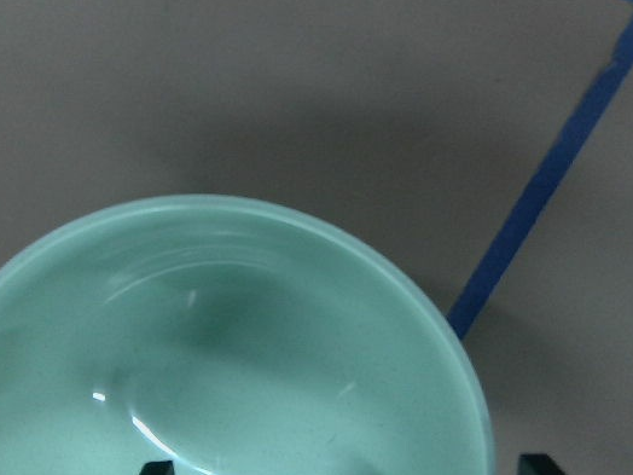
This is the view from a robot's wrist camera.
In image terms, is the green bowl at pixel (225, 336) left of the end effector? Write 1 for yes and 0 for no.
1

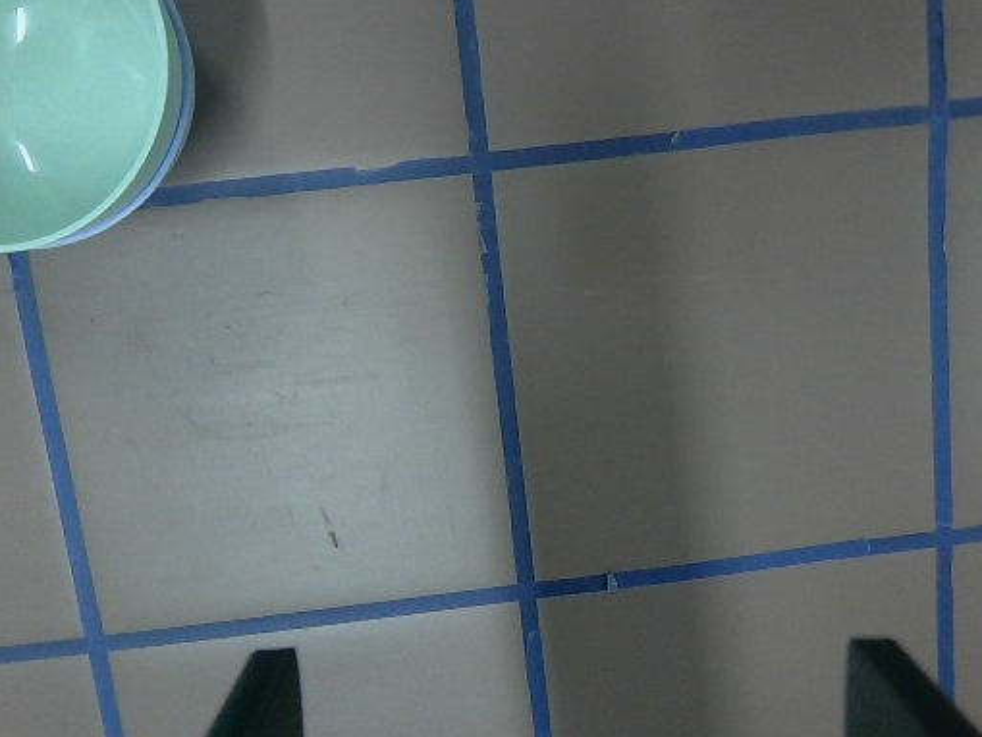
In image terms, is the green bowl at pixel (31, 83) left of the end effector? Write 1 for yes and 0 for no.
1

